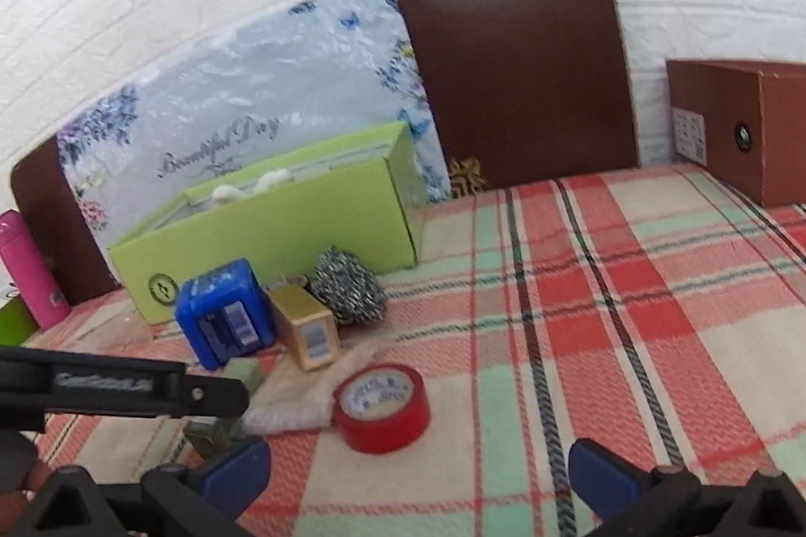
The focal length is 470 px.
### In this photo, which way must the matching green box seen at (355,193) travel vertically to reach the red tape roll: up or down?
down

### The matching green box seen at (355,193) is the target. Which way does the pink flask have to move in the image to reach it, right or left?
right

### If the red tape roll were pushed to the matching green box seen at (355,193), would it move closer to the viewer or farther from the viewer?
farther

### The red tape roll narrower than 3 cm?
no

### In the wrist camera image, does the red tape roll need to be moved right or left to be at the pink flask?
left

